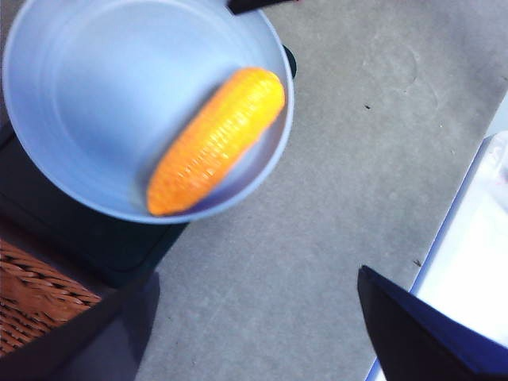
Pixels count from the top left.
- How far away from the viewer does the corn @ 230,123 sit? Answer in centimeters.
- It's roughly 25.9 cm from the lens.
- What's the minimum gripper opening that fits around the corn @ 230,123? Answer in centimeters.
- It's about 4.5 cm across.
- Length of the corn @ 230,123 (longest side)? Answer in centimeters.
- I'd say 13.8 cm.
